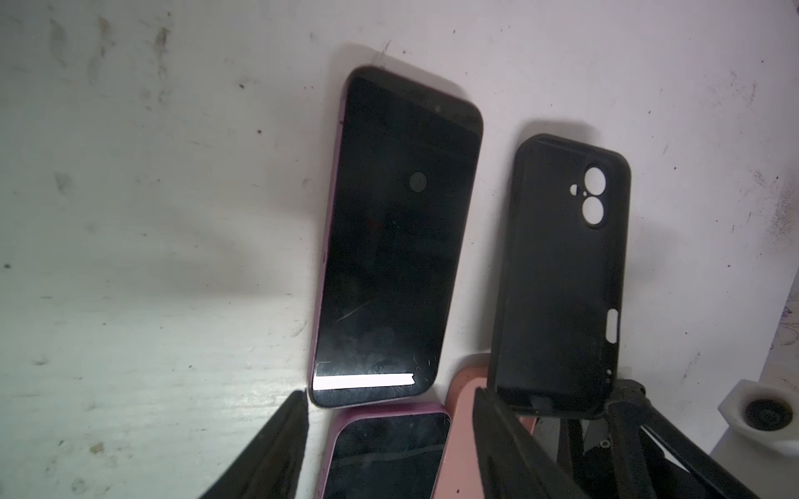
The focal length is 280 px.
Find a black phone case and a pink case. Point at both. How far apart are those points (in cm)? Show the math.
Black phone case: at (553, 356), depth: about 17.3 cm
Pink case: at (420, 408), depth: about 15.9 cm
Difference across the image: about 8.7 cm
Depth difference = 17.3 - 15.9 = 1.4 cm
Straight-line distance = sqrt(difference across the image^2 + depth difference^2) = sqrt(8.7^2 + 1.4^2) = 8.8 cm
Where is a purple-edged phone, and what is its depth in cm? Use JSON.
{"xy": [381, 460], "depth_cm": 15.2}
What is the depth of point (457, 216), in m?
0.146
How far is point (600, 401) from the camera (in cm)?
17.4
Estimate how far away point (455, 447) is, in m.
0.185
